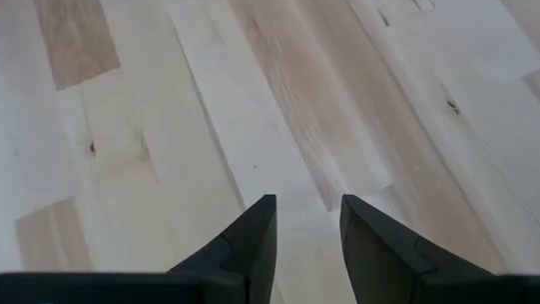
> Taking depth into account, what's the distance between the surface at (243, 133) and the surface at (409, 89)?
about 11.2 cm
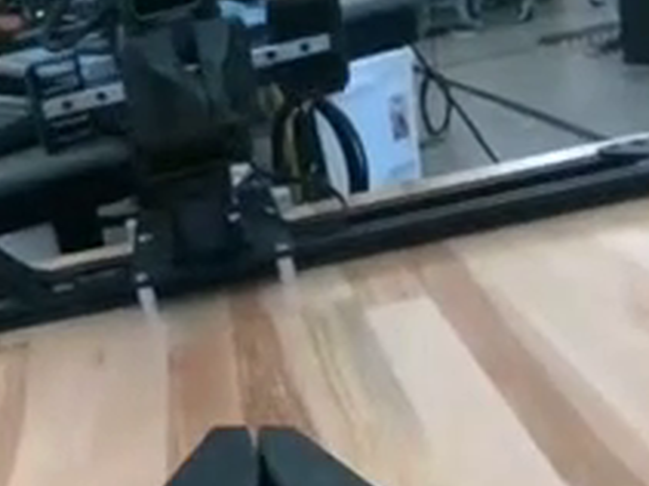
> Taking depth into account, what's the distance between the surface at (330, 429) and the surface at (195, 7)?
about 25.3 cm
